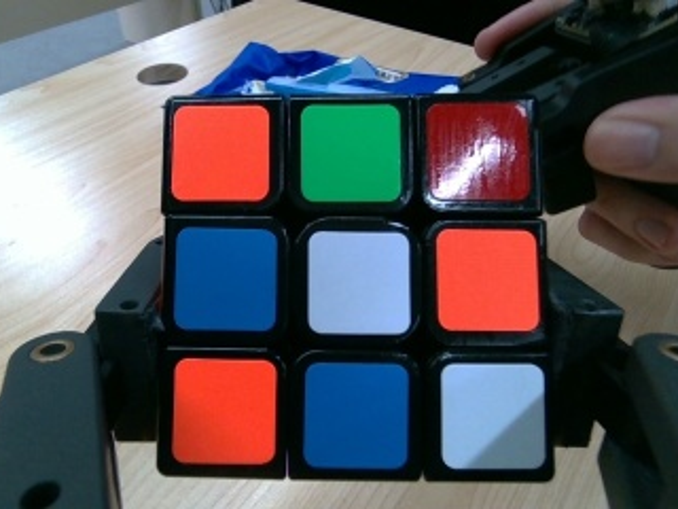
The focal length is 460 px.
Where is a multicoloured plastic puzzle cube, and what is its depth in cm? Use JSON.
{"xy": [357, 365], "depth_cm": 7.5}
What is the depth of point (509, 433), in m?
0.072
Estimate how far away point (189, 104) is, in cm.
7.7
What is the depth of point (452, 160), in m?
0.072
